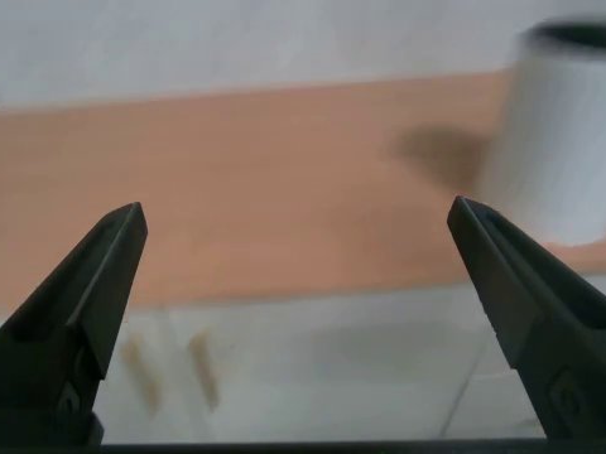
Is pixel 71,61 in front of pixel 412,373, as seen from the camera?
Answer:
No.
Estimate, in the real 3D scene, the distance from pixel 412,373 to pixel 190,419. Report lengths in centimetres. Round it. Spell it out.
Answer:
Thirty-five centimetres.
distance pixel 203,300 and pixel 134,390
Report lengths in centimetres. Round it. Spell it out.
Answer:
Twenty-five centimetres.
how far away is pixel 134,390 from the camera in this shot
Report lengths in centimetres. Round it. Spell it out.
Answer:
Fifty-six centimetres.
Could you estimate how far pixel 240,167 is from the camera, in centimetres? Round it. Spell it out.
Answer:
Sixty-two centimetres.
